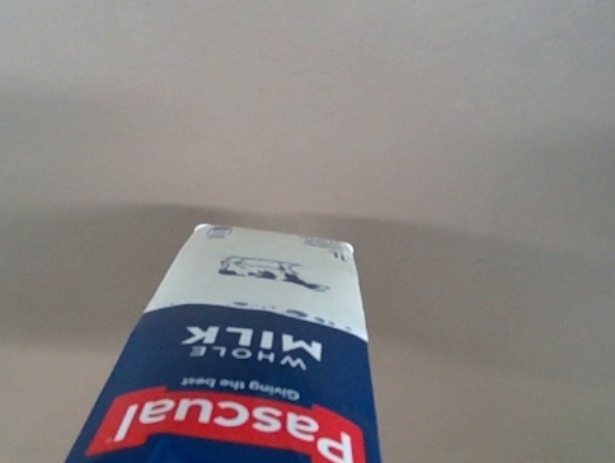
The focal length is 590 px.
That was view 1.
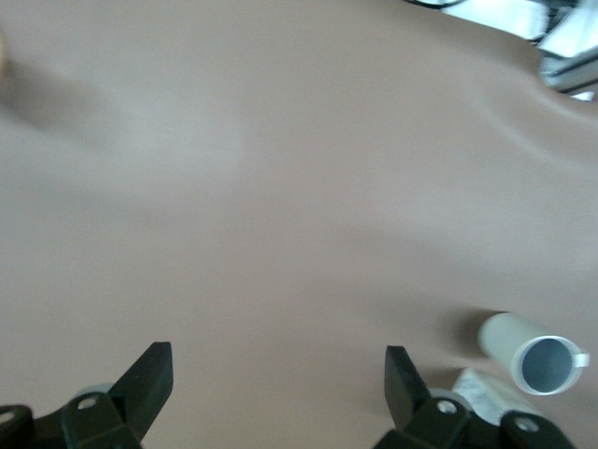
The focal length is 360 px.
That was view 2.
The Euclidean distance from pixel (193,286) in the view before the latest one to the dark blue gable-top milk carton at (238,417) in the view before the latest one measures 5.2 centimetres.
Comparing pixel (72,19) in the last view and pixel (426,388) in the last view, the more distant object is pixel (72,19) in the last view.
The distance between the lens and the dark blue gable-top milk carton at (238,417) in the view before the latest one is 10.5 centimetres.
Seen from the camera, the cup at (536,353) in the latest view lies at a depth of 52.4 centimetres.
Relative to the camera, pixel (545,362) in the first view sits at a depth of 40.3 centimetres.
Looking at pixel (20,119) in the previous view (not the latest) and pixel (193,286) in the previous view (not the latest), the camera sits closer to pixel (193,286) in the previous view (not the latest).
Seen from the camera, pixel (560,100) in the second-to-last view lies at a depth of 34.9 centimetres.
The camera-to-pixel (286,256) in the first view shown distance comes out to 17.8 centimetres.
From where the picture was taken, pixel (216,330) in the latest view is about 54.5 centimetres away.
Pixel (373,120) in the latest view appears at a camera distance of 51.4 centimetres.
